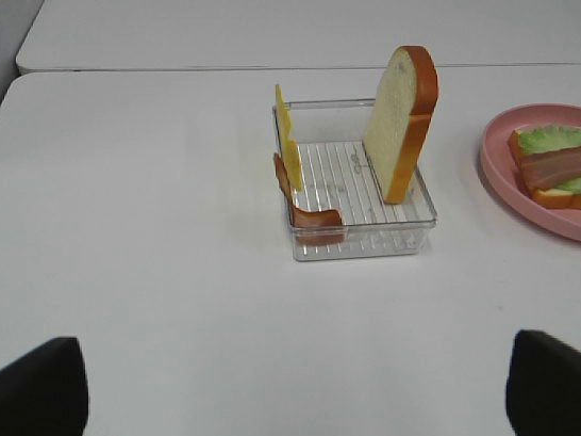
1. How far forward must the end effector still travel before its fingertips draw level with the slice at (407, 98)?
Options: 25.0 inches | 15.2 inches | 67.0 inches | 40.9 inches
15.2 inches
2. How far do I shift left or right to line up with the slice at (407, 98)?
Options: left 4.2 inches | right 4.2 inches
right 4.2 inches
